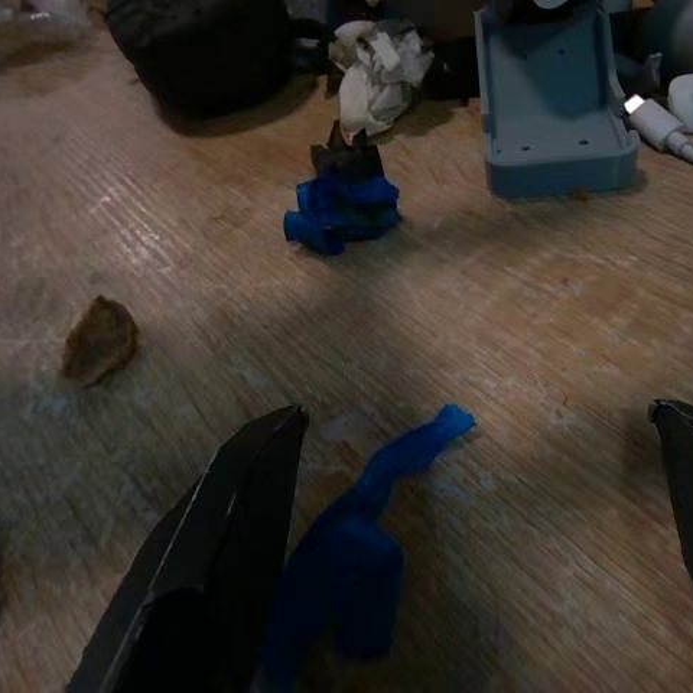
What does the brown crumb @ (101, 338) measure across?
1.7cm.
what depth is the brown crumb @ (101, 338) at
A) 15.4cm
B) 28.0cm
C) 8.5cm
A
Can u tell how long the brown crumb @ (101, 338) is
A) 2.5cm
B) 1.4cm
A
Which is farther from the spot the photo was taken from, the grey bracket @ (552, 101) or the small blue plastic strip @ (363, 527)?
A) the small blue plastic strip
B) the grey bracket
B
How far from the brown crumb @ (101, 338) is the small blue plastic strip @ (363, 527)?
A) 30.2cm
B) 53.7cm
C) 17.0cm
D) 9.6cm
D
